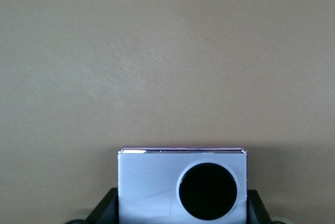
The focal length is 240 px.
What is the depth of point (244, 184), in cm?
13.2
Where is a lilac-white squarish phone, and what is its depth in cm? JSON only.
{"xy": [182, 200], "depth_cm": 12.8}
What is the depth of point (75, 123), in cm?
15.5
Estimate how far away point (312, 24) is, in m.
0.17
